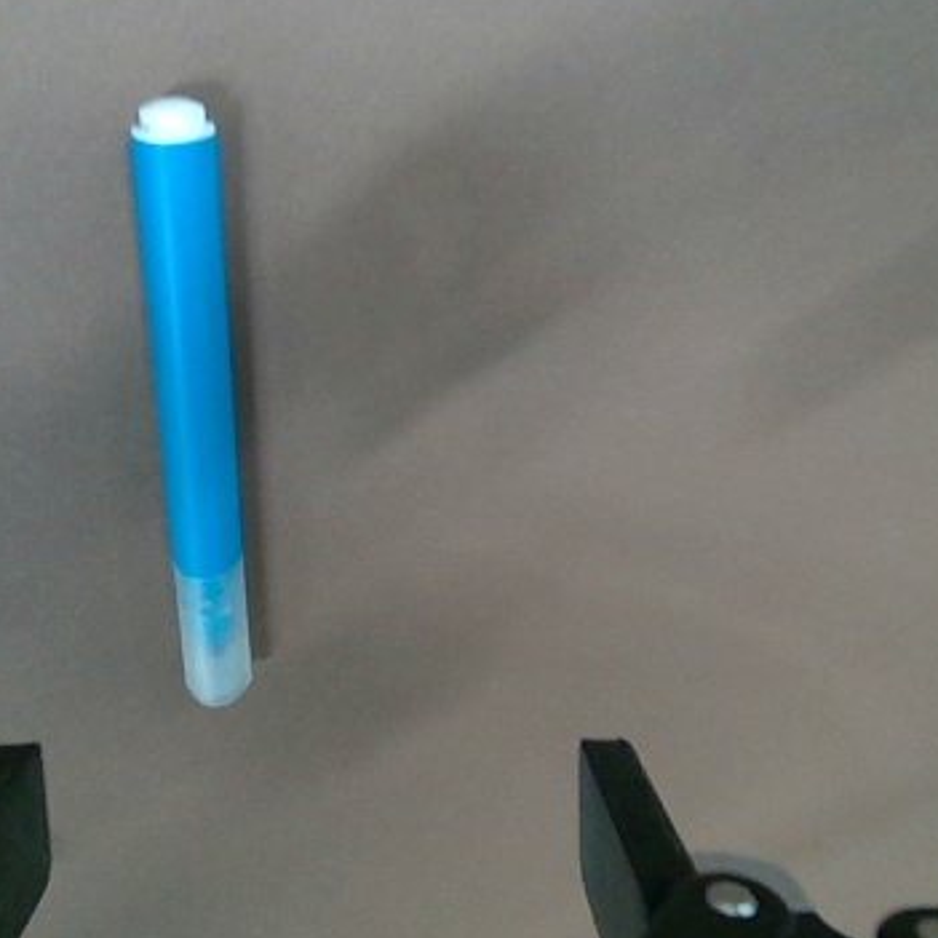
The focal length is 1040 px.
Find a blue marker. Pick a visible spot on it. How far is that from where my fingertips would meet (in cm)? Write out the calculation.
Where the fingertips would meet: pixel (312, 771), depth ≈ 16.4 cm
Blue marker: pixel (175, 148), depth ≈ 18.1 cm
Forward = object depth - fingertip depth = 18.1 - 16.4 = 1.7 cm
Right of the fingertips ≈ -2.5 cm
Down from the fingertips ≈ -10.3 cm
Straight-line distance = sqrt(forward^2 + right^2 + down^2) = sqrt(1.7^2 + (-2.5)^2 + (-10.3)^2) = 10.7 cm
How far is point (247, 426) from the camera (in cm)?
22.1
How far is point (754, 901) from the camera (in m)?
0.11
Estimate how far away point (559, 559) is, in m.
0.24
